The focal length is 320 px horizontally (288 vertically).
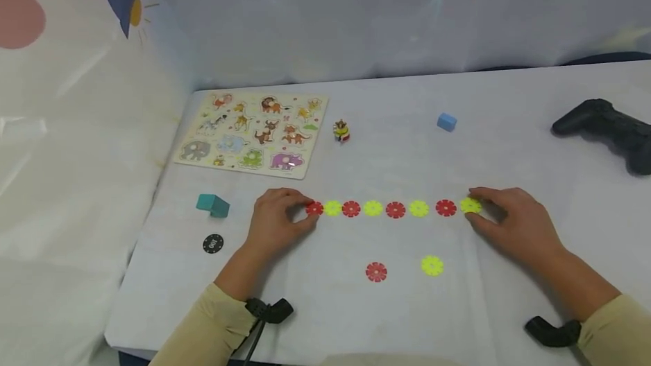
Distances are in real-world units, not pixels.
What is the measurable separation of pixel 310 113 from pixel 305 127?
41 mm

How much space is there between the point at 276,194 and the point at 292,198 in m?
0.029

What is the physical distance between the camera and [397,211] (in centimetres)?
55.1

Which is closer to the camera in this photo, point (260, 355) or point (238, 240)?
point (260, 355)

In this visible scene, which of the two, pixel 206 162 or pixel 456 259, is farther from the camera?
pixel 206 162

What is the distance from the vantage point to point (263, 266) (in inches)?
19.45

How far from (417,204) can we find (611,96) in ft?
1.334

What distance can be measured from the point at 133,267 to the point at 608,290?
2.335 feet

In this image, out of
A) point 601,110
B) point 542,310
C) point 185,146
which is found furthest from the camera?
point 185,146

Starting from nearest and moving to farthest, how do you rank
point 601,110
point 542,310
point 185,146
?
point 542,310, point 601,110, point 185,146

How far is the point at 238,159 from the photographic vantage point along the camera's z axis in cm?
64.3

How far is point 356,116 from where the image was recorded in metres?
0.648

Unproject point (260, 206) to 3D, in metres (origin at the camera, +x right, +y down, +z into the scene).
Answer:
(-0.110, 0.043, 0.536)

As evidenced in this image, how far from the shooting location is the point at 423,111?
628 mm

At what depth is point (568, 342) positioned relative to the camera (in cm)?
40.3

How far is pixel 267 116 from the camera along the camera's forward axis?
0.688 m

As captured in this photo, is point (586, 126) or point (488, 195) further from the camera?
point (586, 126)

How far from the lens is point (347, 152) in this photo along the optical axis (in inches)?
24.22

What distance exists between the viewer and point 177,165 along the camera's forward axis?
0.668m

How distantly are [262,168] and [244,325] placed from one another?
1.009ft

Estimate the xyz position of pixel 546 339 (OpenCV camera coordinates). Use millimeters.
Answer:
(277, 218, 415)

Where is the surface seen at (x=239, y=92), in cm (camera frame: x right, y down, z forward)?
(-20.4, -24.0, 74.0)

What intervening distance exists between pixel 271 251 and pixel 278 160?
21.2 cm
